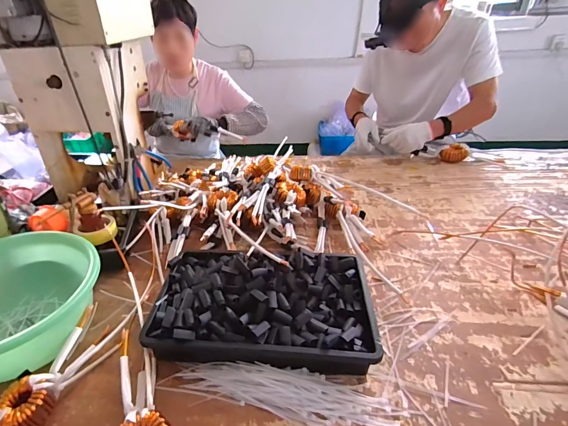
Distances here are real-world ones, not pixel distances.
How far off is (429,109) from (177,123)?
911 millimetres

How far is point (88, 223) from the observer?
74.7 cm

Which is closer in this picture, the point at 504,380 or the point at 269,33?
the point at 504,380

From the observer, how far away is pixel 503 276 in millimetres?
722

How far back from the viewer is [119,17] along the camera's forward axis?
75.7 cm

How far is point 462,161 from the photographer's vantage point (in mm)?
1177

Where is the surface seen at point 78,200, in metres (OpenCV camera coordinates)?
(-0.450, -0.028, 0.708)

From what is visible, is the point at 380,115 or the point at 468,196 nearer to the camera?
the point at 468,196

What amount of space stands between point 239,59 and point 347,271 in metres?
2.343

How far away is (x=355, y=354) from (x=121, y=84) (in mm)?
777

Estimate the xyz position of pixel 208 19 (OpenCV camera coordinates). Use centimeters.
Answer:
(-54.0, -134.4, 246.1)

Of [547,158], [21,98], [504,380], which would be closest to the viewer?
[504,380]

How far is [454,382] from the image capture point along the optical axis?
52.3cm

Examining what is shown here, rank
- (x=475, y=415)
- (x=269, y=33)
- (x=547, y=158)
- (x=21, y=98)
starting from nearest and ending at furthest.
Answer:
(x=475, y=415)
(x=21, y=98)
(x=547, y=158)
(x=269, y=33)

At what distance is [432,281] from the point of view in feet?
2.327

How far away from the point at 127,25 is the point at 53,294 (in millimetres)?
625

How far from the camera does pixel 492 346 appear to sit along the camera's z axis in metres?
0.578

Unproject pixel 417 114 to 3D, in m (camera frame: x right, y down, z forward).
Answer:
(0.485, -0.360, 1.371)

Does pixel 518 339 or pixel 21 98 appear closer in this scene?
pixel 518 339

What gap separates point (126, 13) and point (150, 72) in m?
0.580

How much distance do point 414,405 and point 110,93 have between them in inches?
33.61

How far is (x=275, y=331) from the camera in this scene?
1.685ft

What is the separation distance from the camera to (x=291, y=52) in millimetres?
2607
